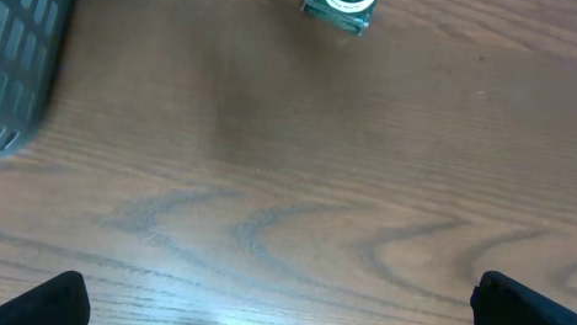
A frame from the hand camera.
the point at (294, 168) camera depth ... 0.364 m.
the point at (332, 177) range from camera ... 0.368 m.
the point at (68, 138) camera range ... 0.340 m.
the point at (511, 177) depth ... 0.392 m.
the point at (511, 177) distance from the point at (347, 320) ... 0.209 m.
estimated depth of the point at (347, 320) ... 0.356 m.
